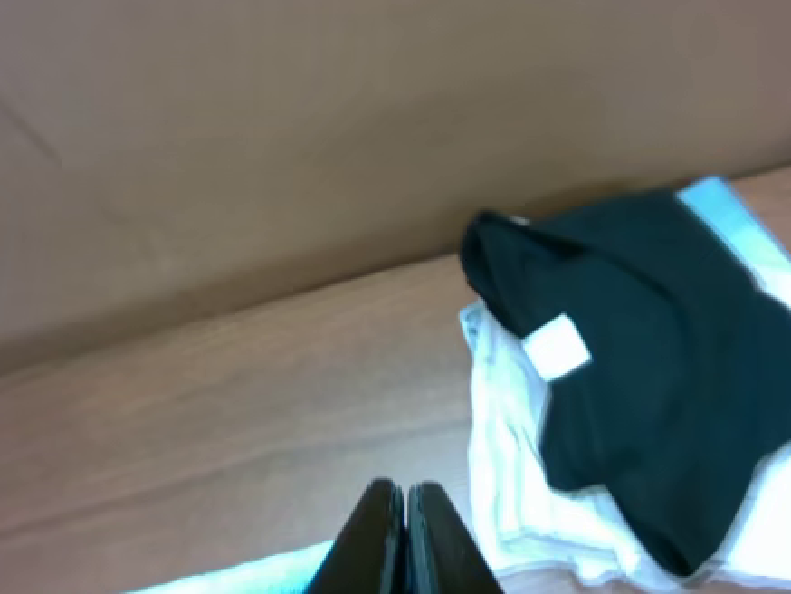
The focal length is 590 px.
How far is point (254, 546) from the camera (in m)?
0.477
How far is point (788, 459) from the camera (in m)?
0.364
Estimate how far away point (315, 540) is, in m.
0.472
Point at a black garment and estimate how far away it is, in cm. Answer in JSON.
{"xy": [708, 379], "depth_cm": 35.8}
